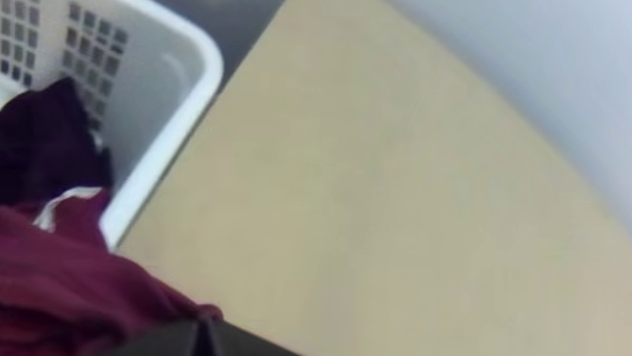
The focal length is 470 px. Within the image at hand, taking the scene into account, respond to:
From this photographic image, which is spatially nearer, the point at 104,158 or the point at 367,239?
the point at 367,239

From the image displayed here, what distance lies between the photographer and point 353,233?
0.422m

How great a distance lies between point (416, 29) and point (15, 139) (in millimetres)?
537

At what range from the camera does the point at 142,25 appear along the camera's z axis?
1.399 feet

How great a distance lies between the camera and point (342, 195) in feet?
1.423

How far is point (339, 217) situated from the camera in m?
0.423

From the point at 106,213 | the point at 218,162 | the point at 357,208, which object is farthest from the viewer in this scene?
the point at 357,208

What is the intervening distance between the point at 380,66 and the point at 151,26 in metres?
0.260

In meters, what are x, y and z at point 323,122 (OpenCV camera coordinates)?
(0.008, -0.054, 0.459)

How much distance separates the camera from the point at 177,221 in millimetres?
349

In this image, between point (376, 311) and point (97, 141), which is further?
point (97, 141)

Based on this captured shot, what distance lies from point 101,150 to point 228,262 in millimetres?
303

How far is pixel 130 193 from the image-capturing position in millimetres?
339

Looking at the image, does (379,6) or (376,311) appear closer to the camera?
(376,311)

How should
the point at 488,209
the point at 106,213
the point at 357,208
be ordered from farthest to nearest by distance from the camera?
the point at 488,209, the point at 357,208, the point at 106,213

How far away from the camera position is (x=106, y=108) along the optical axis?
52.6 centimetres

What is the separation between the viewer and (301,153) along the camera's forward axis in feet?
1.412

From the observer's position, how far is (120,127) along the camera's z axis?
533mm

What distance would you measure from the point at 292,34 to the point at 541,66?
37.4 cm

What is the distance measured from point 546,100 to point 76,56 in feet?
2.135

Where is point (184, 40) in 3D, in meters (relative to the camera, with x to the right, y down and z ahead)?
(-0.122, -0.135, 0.428)

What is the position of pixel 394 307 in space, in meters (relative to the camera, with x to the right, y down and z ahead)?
(0.074, 0.115, 0.413)

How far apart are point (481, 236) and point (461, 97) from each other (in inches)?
7.33
